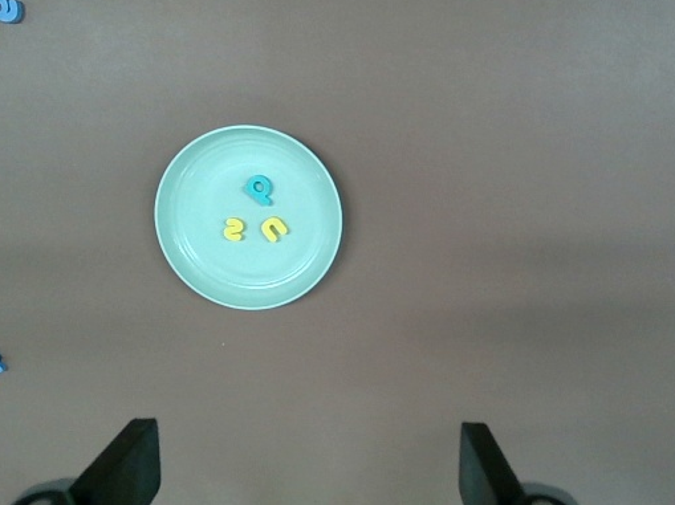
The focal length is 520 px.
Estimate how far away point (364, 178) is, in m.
0.56
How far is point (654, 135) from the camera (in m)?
0.55
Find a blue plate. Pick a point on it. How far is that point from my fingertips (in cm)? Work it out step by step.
Where the fingertips would meet: pixel (314, 434), depth ≈ 16.4 cm
Blue plate: pixel (234, 171), depth ≈ 55.0 cm
Forward = object depth - fingertip depth = 55.0 - 16.4 = 38.6 cm
Right of the fingertips ≈ -11.1 cm
Down from the fingertips ≈ -14.1 cm
Distance = √(forward² + right² + down²) = √(38.6² + (-11.1)² + (-14.1)²) = 42.6 cm
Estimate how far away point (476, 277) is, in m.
0.59
